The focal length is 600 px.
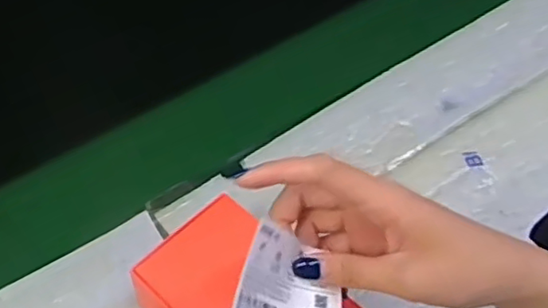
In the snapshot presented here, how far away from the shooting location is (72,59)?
872 mm

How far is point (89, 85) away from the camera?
892 mm

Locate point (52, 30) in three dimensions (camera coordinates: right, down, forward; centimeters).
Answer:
(-32.5, -18.2, 85.0)

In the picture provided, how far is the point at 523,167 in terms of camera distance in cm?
54.8

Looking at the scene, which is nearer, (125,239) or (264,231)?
(264,231)

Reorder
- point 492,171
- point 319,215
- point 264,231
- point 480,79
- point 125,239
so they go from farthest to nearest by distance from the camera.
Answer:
point 480,79
point 492,171
point 125,239
point 319,215
point 264,231

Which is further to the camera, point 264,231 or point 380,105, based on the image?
point 380,105

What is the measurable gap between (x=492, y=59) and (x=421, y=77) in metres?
0.078

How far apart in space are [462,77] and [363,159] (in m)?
0.142

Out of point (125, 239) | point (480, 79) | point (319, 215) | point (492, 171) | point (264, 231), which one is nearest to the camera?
point (264, 231)

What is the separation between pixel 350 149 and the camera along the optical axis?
21.69 inches

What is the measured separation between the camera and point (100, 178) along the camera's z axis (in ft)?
2.953

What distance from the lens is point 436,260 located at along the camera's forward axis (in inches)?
12.23

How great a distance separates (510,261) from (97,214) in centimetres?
66.9

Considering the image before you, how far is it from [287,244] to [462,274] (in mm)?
86

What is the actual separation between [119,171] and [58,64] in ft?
0.617

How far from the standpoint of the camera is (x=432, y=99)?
59.1cm

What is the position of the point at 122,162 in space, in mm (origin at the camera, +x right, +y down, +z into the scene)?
(-237, 14, 917)

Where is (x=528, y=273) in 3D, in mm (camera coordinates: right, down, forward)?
(123, 59, 319)

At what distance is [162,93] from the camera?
3.028ft

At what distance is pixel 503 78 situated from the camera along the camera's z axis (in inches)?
24.08

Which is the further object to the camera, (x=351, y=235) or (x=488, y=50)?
(x=488, y=50)

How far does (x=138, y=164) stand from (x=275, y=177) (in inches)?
25.73
